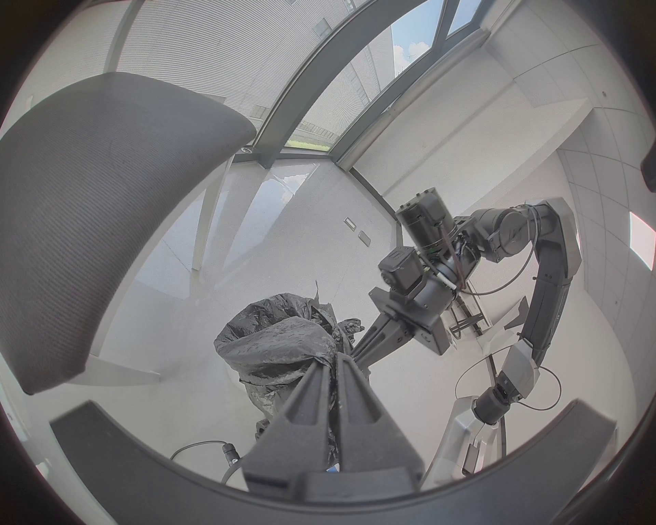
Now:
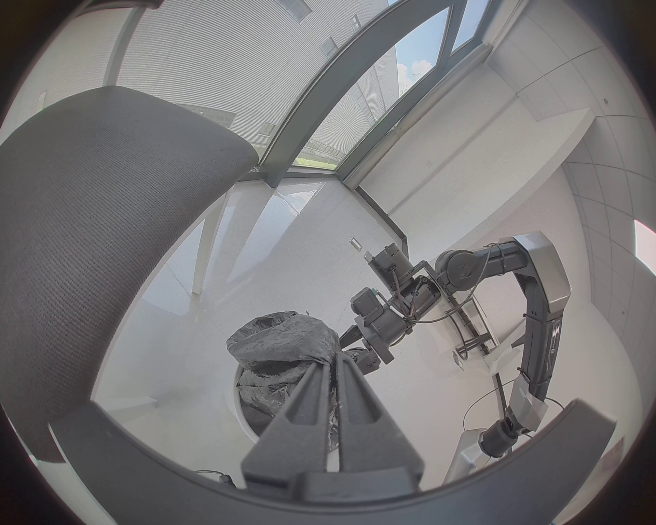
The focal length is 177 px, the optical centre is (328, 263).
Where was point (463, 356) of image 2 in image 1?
[456, 335]
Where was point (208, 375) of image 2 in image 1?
[211, 347]
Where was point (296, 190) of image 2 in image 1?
[290, 171]
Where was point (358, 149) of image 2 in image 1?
[352, 130]
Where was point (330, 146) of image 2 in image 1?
[323, 128]
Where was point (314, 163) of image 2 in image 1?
[307, 145]
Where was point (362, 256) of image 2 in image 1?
[356, 235]
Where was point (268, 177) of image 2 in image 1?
[262, 158]
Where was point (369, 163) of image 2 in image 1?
[363, 144]
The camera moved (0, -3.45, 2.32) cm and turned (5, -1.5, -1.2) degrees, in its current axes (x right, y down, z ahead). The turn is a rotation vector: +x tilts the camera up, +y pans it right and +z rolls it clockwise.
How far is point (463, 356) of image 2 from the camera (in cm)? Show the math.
Same point in image 1: (456, 335)
Lens distortion: too large to triangulate
Estimated depth ≈ 164.3 cm
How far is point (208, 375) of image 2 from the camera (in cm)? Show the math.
Same point in image 1: (211, 347)
Lens distortion: too large to triangulate
Estimated depth ≈ 34.8 cm
